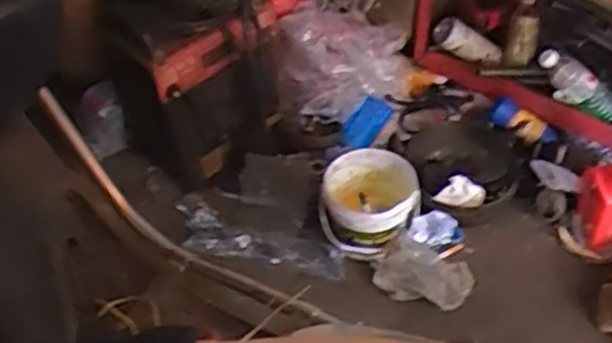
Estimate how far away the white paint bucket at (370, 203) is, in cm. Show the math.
Opposite edges: (370, 147), (370, 258)
Real size ~ 20.4 cm
Apparent size = 258 - 147 = 111 px
Focal length ~ 780 px
Depth = focal length * real size / apparent size = 780 * 20.4 / 111 = 143.4 cm
